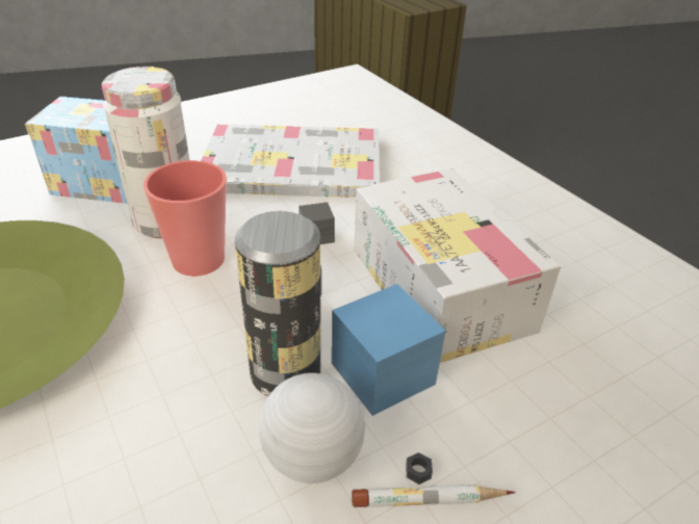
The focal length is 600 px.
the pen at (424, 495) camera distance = 37 cm
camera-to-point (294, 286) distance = 36 cm
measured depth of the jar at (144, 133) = 50 cm
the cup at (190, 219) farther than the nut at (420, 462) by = 10 cm
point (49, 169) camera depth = 61 cm
